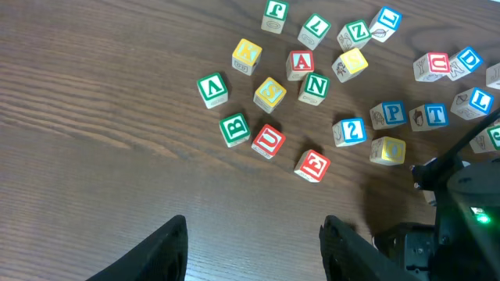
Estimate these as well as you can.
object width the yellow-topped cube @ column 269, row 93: 3.8 centimeters.
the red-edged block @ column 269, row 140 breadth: 2.9 centimeters.
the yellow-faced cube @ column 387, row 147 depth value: 31.8 centimeters.
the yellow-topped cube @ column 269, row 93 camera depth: 31.9 centimeters.
